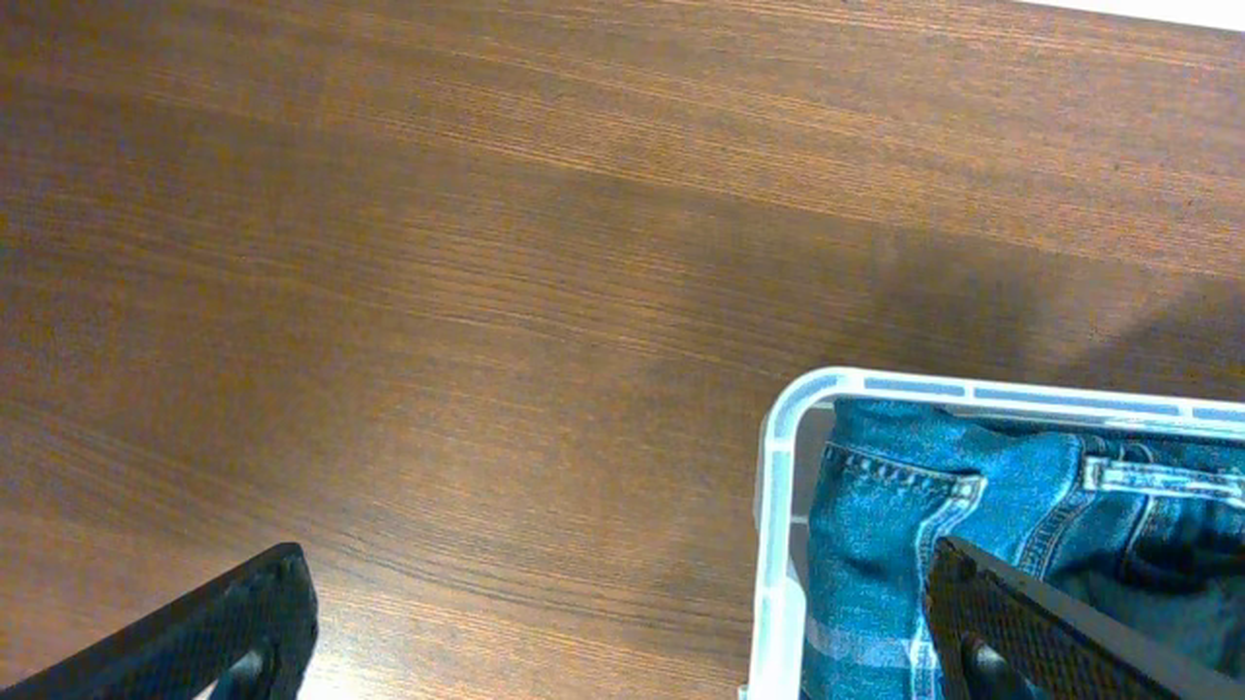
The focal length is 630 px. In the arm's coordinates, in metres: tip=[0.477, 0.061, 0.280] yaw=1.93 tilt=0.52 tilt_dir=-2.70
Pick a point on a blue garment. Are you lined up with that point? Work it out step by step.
Blue garment: pixel (1070, 502)
Going straight down, the gripper lands at: (646, 437)
Offset right in the image ~ 0.179 m
Offset up in the image ~ -0.018 m
Image right, in the arm's axes = (cos(yaw), sin(yaw)) = (cos(1.93), sin(1.93)) = (-0.352, 0.936)
Image up, in the arm's axes = (-sin(yaw), cos(yaw)) = (-0.936, -0.352)
Move = offset right * image right + offset up * image up = 0.179 * (-0.352, 0.936) + (-0.018) * (-0.936, -0.352) = (-0.046, 0.174) m
Target = tip + move = (0.477, 0.061) + (-0.046, 0.174) = (0.431, 0.235) m
Distance to move = sqrt((-0.046)**2 + 0.174**2) = 0.180 m
Lined up (within 0.02 m)? 0.180 >= 0.02, so no
